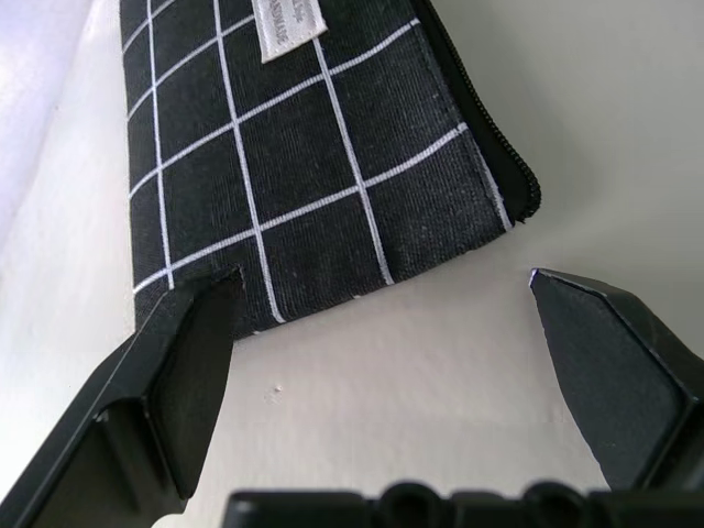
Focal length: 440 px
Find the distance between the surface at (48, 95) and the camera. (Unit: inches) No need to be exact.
approx. 9 inches
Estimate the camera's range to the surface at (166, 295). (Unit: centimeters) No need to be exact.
approx. 8 centimeters
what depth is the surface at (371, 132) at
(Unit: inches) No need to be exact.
approx. 5 inches
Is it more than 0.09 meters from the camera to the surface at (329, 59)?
yes
